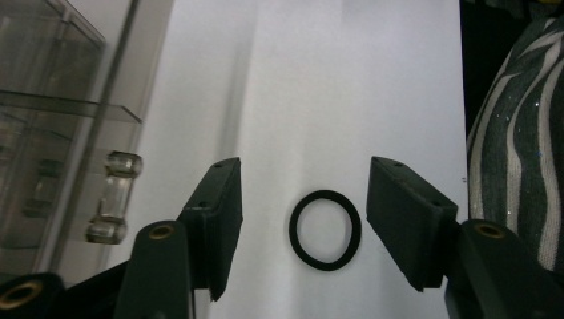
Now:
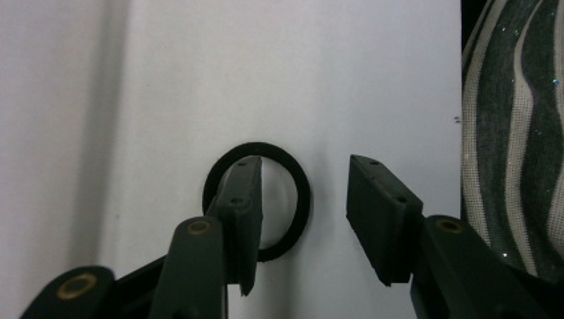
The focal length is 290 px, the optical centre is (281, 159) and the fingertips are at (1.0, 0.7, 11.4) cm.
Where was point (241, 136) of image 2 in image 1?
[314, 185]
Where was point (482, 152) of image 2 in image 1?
[486, 203]
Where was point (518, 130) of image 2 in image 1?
[512, 189]
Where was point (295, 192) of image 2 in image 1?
[350, 224]
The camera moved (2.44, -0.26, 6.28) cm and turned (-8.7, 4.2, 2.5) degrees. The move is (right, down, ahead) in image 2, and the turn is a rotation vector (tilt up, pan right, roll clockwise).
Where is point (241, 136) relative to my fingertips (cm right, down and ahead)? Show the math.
In image 1: (314, 185)
Lens distortion: small
Without the rotation = (314, 185) rotated by (8.7, -4.2, -2.5) degrees = (293, 140)
Disparity in x = 293 − 241 = 52 px
Pixels from centre = 293 − 281 = 12 px
Depth = (focal length × move right − pixels from centre × move ahead) ÷ disparity = (290 × 2.44 − 12 × 6.28) ÷ 52 = (707.6 − 75.36) ÷ 52 = 632.24 ÷ 52 = 12.2 cm
Right of the camera = (x − centre x) × depth ÷ focal length = (241 − 281) × 12.2 ÷ 290 = -1.7 cm
Down from the camera = (y − centre y) × depth ÷ focal length = (136 − 159) × 12.2 ÷ 290 = -1.0 cm
From the fingertips = (right, down, depth) − fingertips = (-1.7, -1.0, 12.2) − (1.0, 0.7, 11.4) = (-2.7, -1.7, 0.8) cm
Between the fingers? maybe
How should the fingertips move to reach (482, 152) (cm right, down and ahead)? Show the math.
In image 1: (486, 203)
Lens distortion: small
Without the rotation = (486, 203) rotated by (8.7, -4.2, -2.5) degrees = (455, 150)
Disparity in x = 455 − 482 = -27 px
Pixels from centre = 455 − 281 = 174 px
Depth = (focal length × move right − pixels from centre × move ahead) ÷ disparity = (290 × 2.44 − 174 × 6.28) ÷ (-27) = (707.6 − 1092.72) ÷ (-27) = -385.12 ÷ (-27) = 14.3 cm
Right of the camera = (x − centre x) × depth ÷ focal length = (482 − 281) × 14.3 ÷ 290 = 9.9 cm
Down from the camera = (y − centre y) × depth ÷ focal length = (152 − 159) × 14.3 ÷ 290 = -0.3 cm
From the fingertips = (right, down, depth) − fingertips = (9.9, -0.3, 14.3) − (1.0, 0.7, 11.4) = (8.9, -1.0, 2.9) cm
Between the fingers? no
